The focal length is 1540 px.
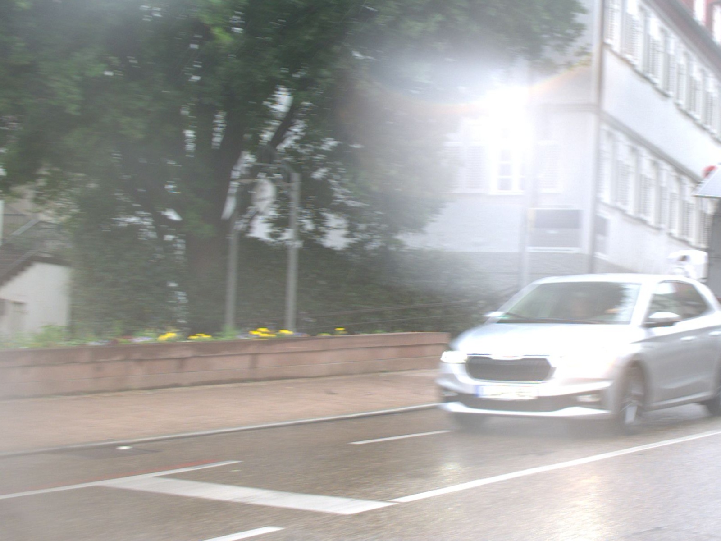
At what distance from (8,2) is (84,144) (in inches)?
82.5

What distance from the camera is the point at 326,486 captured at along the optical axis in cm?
1025

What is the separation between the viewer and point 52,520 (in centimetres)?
891

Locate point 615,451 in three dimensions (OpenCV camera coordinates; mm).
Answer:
(2073, 1461, 12527)

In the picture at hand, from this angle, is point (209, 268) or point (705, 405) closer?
point (705, 405)

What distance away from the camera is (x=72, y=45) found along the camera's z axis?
2057 centimetres

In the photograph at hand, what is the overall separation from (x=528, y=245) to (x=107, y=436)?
55.5ft

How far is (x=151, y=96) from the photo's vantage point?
68.8 feet

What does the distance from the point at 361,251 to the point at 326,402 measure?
8.55m

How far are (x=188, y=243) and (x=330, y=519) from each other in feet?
47.2

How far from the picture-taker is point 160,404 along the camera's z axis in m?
15.2

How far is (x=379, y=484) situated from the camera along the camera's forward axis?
1052 cm

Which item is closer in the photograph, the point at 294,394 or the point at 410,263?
the point at 294,394

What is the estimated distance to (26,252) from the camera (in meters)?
41.4

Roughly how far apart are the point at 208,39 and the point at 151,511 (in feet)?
45.3

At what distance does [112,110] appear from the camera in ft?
68.7

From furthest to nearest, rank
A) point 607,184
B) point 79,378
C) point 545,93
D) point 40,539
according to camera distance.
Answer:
point 607,184, point 545,93, point 79,378, point 40,539

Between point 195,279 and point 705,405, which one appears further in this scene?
point 195,279

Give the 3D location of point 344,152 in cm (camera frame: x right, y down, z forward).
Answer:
(-27, -197, 2578)

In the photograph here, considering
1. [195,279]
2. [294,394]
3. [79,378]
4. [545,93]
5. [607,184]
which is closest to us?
[79,378]

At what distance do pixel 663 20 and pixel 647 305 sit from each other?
17.0 m

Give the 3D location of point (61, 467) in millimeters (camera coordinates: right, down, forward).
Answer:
(-2157, 1412, 11153)

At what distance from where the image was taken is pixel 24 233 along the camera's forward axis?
43508 millimetres
